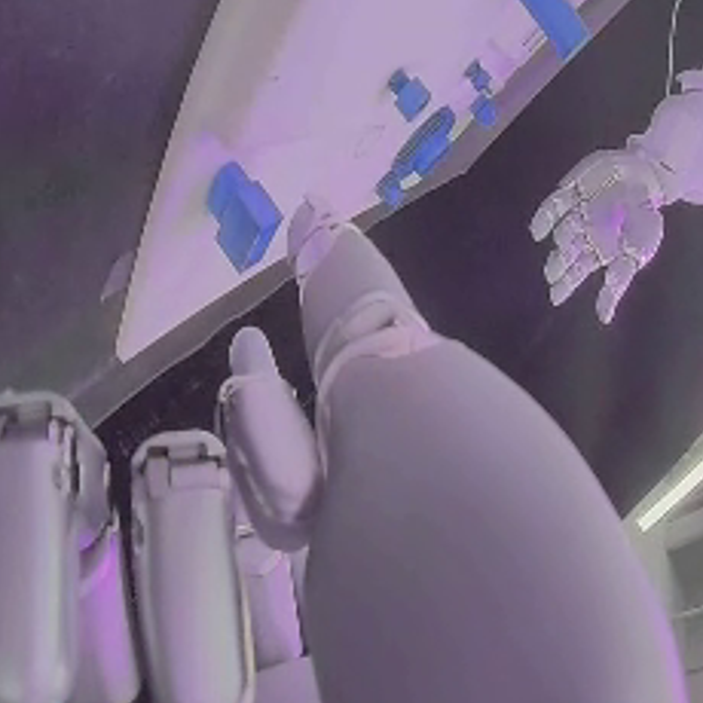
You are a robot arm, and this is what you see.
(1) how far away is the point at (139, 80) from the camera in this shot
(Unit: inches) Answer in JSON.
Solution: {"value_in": 3.3}
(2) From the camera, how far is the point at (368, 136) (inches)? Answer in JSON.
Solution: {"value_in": 8.2}
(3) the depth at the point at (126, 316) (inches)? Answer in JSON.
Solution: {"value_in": 6.4}
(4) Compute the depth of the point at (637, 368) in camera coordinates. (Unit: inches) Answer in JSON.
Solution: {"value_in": 43.8}
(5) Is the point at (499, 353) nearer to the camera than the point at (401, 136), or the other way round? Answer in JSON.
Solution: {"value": "point at (401, 136)"}
